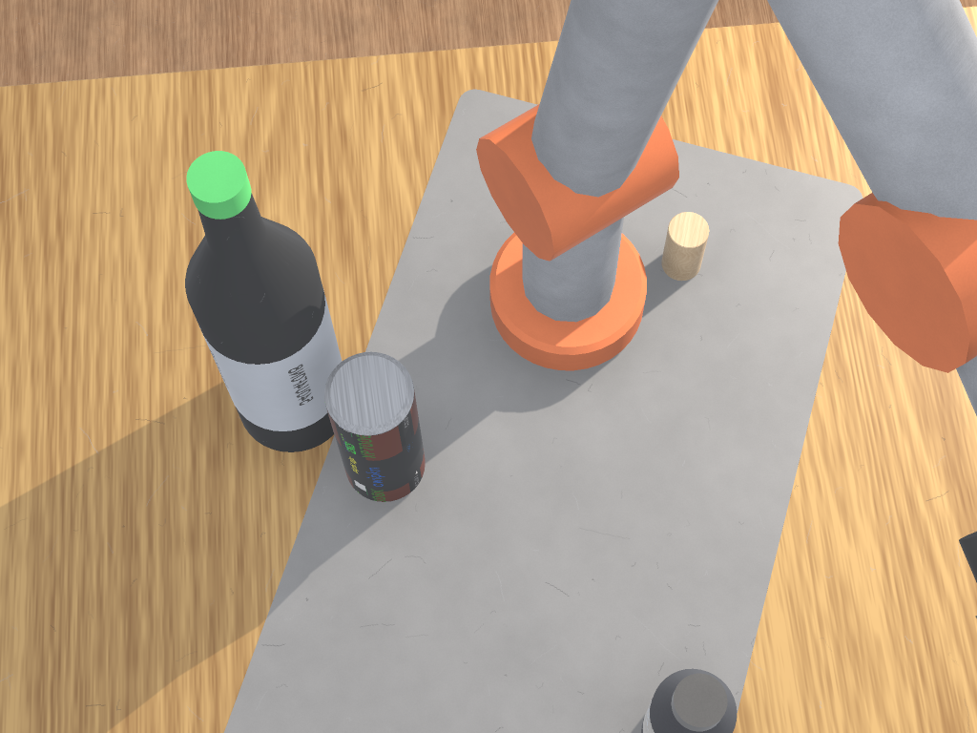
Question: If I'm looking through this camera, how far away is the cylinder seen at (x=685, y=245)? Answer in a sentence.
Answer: The depth is 104.1 centimetres.

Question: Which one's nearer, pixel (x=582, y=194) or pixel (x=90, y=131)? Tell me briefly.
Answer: Pixel (x=582, y=194), it seems.

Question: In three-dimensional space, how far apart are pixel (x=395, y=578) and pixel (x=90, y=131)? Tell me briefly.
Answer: Approximately 41.1 centimetres.

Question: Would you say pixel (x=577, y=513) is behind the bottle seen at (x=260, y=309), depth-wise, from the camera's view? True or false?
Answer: true

